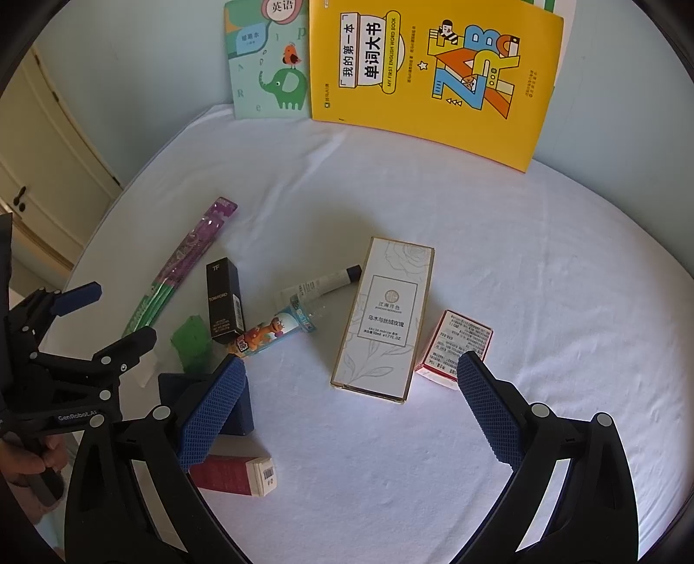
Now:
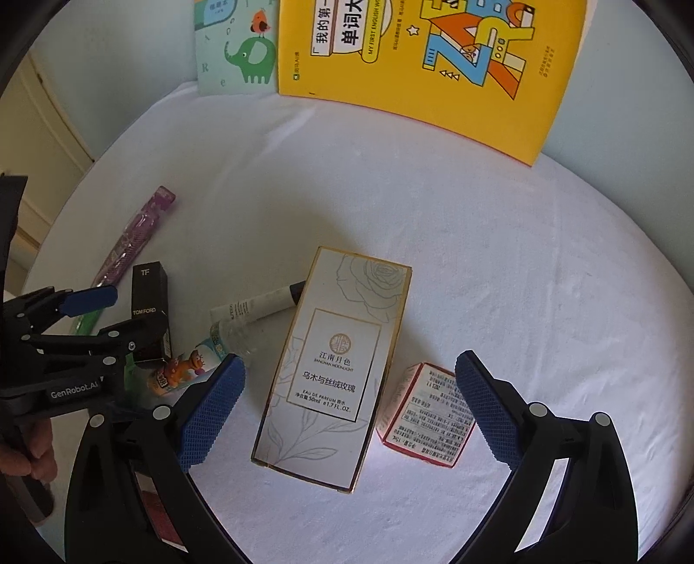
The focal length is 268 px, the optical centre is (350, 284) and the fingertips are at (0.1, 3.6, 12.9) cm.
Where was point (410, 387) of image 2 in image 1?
[438, 327]
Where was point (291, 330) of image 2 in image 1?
[358, 290]
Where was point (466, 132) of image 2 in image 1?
[470, 148]
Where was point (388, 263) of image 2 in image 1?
[418, 245]
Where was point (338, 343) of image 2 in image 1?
[390, 296]
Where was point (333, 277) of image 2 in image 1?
[383, 255]
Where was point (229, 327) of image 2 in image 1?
[305, 297]
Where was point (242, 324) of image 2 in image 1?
[310, 298]
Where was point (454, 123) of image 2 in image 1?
[459, 141]
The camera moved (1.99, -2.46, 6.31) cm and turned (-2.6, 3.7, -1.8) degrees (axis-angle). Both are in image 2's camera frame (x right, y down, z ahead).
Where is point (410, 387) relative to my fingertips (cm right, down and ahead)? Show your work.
Same point in image 1: (438, 327)
Lens distortion: small
With the camera's turn undone = (438, 327) rotated by (2.6, -3.7, 1.8) degrees = (418, 316)
Shift in y = 316 − 387 = -71 px
Pixels from centre = 316 − 284 = 32 px
Depth = (focal length × move down − pixels from centre × move ahead) ÷ shift = (268 × (-2.46) − 32 × 6.31) ÷ (-71) = (-659.28 − 201.92) ÷ (-71) = -861.2 ÷ (-71) = 12.1 cm
Right of the camera ≈ 2.9 cm
Down from the camera ≈ 5.0 cm
From the fingertips = (right, down, depth) − fingertips = (2.9, 5.0, 12.1) − (0.1, 3.6, 12.9) = (2.8, 1.4, -0.8) cm
Is that point where the fingertips would close? maybe
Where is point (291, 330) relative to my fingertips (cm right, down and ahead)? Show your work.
Same point in image 1: (358, 290)
Lens distortion: small
With the camera's turn undone = (358, 290) rotated by (2.6, -3.7, 1.8) degrees = (341, 278)
Shift in y = 278 − 330 = -52 px
Pixels from centre = 278 − 284 = -6 px
Depth = (focal length × move down − pixels from centre × move ahead) ÷ shift = (268 × (-2.46) − (-6) × 6.31) ÷ (-52) = (-659.28 − (-37.86)) ÷ (-52) = -621.42 ÷ (-52) = 12.0 cm
Right of the camera = (x − centre x) × depth ÷ focal length = (291 − 350) × 12.0 ÷ 268 = -2.6 cm
Down from the camera = (y − centre y) × depth ÷ focal length = (330 − 284) × 12.0 ÷ 268 = 2.1 cm
From the fingertips = (right, down, depth) − fingertips = (-2.6, 2.1, 12.0) − (0.1, 3.6, 12.9) = (-2.7, -1.5, -0.9) cm
Is that point where the fingertips would close? maybe
